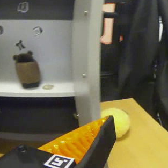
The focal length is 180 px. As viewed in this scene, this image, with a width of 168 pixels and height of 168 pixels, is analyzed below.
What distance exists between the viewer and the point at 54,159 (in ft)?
0.297

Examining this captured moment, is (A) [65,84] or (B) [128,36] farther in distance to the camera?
(B) [128,36]

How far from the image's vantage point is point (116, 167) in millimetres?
576

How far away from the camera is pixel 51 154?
0.095m

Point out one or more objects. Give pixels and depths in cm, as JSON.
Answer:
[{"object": "yellow ball", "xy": [119, 120], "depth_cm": 74.7}]

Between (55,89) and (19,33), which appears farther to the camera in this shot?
(19,33)

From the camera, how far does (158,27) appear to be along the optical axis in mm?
1099

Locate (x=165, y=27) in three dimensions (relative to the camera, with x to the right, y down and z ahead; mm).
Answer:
(559, -450, 1040)

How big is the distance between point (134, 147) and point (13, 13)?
2.669ft

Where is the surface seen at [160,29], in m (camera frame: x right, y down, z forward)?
(0.554, -0.452, 1.104)

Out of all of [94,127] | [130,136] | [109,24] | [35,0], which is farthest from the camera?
[109,24]

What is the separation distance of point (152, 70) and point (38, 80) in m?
0.957

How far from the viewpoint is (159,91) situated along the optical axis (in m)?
1.172

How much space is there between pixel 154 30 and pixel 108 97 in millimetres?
693

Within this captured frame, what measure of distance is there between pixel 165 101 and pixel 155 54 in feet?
1.338

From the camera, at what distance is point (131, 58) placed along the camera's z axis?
127.1 cm

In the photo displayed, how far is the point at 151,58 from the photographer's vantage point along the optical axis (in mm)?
1180

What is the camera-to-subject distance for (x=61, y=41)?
733 mm
